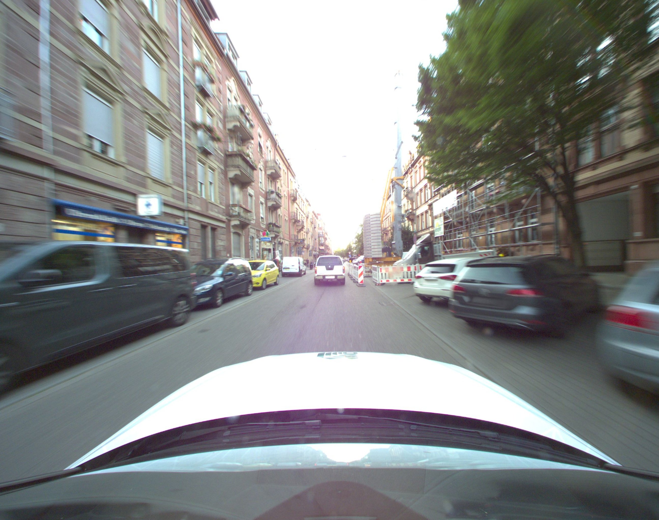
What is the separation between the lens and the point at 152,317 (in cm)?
494

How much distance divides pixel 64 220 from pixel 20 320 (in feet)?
20.1

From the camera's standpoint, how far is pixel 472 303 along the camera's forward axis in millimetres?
4731

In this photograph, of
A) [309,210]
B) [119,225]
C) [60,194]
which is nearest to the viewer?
[60,194]

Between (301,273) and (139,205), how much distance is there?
13885 millimetres

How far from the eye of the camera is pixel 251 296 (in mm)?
10307

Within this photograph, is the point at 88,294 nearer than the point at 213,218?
Yes

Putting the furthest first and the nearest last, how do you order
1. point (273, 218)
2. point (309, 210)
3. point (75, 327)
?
1. point (309, 210)
2. point (273, 218)
3. point (75, 327)

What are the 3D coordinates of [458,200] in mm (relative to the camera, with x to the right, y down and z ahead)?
(12989, -6027, 25811)

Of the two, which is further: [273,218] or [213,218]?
[273,218]

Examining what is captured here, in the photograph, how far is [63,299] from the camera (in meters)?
3.33

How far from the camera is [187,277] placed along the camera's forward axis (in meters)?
6.23

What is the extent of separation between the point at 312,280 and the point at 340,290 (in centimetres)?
603

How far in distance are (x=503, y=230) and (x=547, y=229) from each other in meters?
2.58

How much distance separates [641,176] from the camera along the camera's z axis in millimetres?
9873

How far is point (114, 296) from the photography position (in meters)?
4.05

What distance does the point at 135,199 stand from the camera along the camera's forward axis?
9.50 meters

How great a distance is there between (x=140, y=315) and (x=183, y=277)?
4.74 feet

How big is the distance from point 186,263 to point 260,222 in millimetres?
18906

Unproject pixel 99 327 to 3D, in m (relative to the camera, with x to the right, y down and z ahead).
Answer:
(-3.63, 1.05, 3.82)

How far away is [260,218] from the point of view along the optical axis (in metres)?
24.3

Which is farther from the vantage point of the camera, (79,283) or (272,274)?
(272,274)

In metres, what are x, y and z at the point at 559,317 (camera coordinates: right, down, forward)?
(3.86, 0.99, 4.22)
